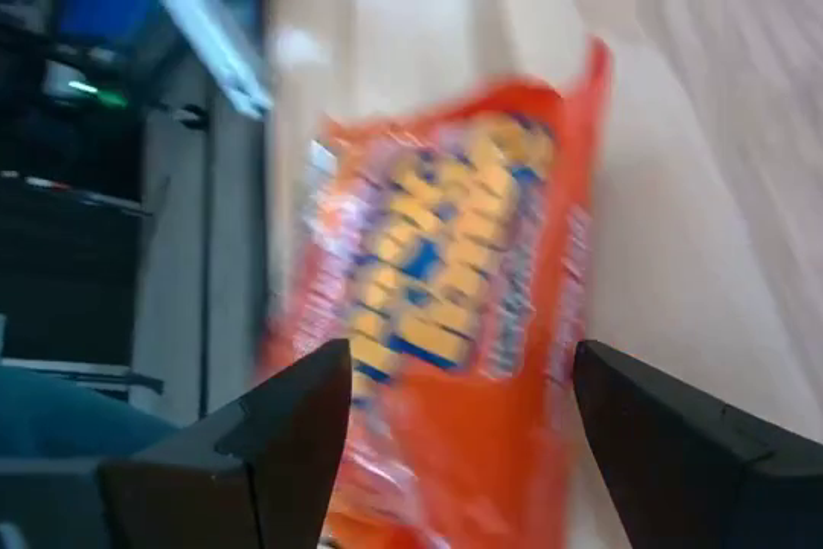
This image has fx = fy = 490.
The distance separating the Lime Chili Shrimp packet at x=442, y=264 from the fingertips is 3.1 cm.
